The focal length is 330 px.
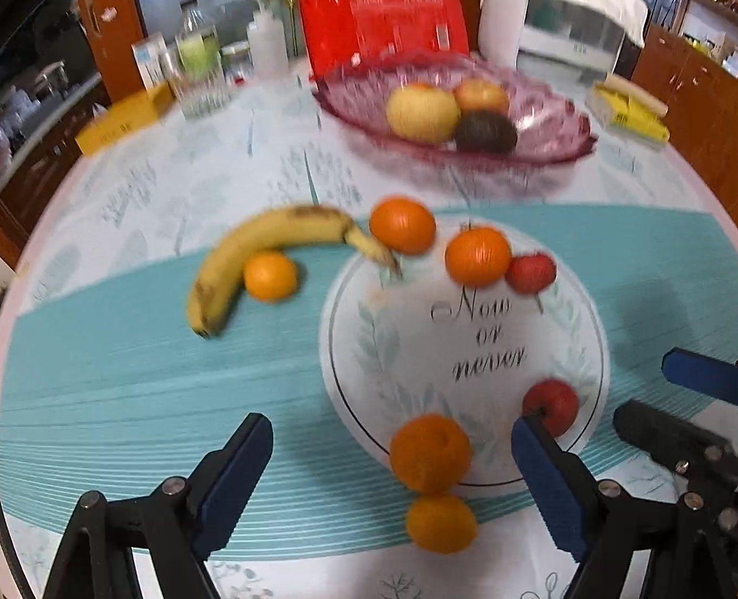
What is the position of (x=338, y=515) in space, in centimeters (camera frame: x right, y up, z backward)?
(-1.8, -11.5, -15.1)

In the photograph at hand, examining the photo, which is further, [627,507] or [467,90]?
[467,90]

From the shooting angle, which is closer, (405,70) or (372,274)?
(372,274)

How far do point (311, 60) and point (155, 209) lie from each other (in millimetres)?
315

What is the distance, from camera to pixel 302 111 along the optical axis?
1.233 ft

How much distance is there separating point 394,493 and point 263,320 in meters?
0.14

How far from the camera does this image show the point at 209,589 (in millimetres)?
38

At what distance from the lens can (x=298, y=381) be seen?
193 mm

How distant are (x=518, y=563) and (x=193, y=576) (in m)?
0.17

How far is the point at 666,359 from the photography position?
0.375 feet

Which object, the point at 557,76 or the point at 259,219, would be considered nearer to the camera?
the point at 259,219

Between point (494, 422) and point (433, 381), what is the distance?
0.04 metres

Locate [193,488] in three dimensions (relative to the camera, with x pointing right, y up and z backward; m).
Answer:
(-0.046, -0.047, -0.067)

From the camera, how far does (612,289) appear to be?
223 mm

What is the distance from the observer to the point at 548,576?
0.395 ft

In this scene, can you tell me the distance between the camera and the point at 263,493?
0.16m

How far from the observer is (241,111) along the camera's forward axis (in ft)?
1.29
